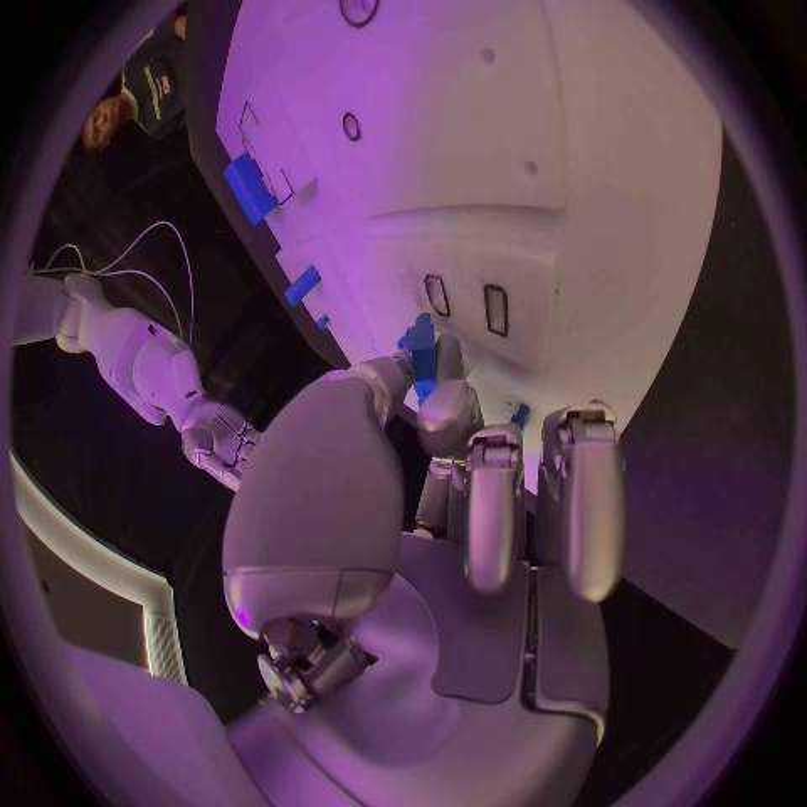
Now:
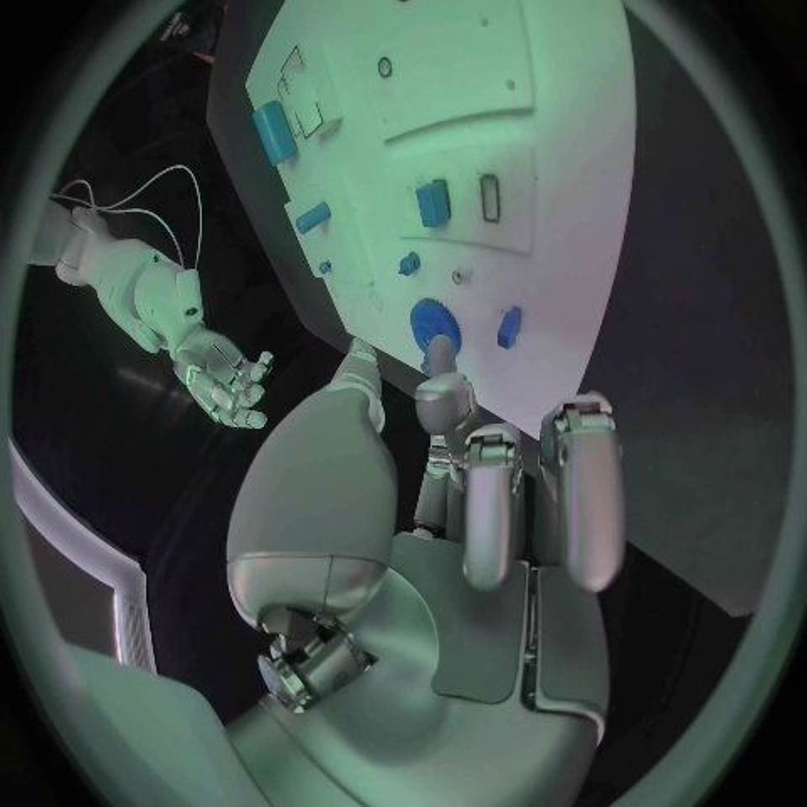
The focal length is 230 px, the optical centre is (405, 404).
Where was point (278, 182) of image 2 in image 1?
[266, 231]
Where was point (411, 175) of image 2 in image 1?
[401, 261]
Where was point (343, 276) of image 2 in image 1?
[344, 332]
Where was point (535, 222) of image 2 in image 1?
[550, 340]
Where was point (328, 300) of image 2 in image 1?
[333, 340]
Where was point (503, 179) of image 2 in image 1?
[512, 293]
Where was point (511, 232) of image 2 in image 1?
[521, 349]
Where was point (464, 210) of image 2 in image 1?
[466, 315]
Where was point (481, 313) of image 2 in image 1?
[487, 400]
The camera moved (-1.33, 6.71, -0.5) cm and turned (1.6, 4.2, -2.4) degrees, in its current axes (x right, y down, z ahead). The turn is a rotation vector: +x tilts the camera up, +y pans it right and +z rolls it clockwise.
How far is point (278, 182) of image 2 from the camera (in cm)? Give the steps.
Match in image 1: (266, 231)
Lens distortion: too large to triangulate
Depth by eye ≈ 25.5 cm
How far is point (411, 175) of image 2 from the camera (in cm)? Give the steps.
Match in image 1: (401, 261)
Lens distortion: too large to triangulate
Depth by eye ≈ 13.4 cm
